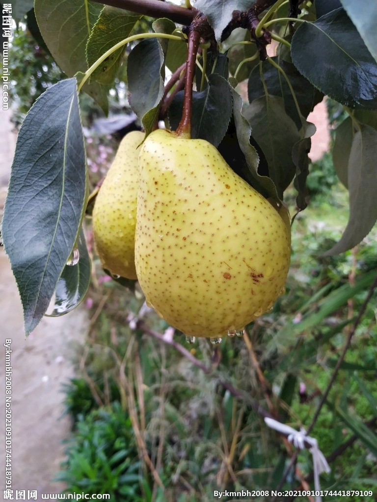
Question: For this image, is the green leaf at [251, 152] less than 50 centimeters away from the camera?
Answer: Yes

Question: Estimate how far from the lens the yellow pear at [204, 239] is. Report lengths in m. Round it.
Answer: It's about 0.21 meters away.

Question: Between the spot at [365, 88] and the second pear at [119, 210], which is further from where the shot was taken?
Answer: the second pear at [119, 210]

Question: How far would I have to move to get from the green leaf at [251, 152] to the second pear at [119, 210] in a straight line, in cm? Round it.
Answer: Estimated: 10 centimeters.

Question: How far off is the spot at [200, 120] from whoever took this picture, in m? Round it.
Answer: Somewhere near 0.25 meters.

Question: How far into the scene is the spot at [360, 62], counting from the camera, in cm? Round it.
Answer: Looks like 21 centimeters.

